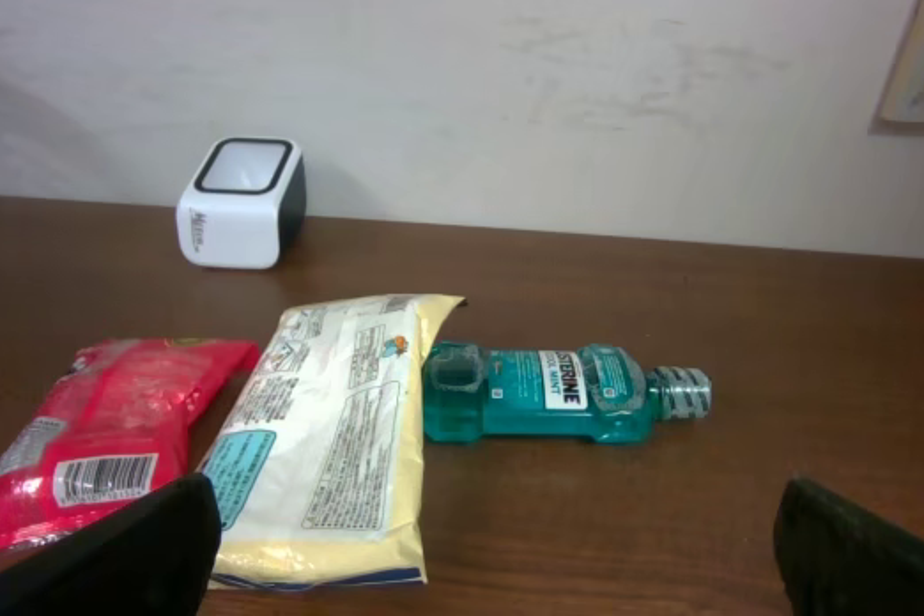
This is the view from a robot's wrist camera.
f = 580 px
Input: Sliding the bottle near (556, 393) straight sideways in the image until it meets the barcode near (100, 480), which direction would it travel: right or left?
[a] right
[b] left
Output: b
Input: Suppose a toss meant for the bottle near (556, 393) hit the barcode near (100, 480) instead. Did it go wide to the right or left of the target, as seen by the camera?
[a] left
[b] right
Output: a
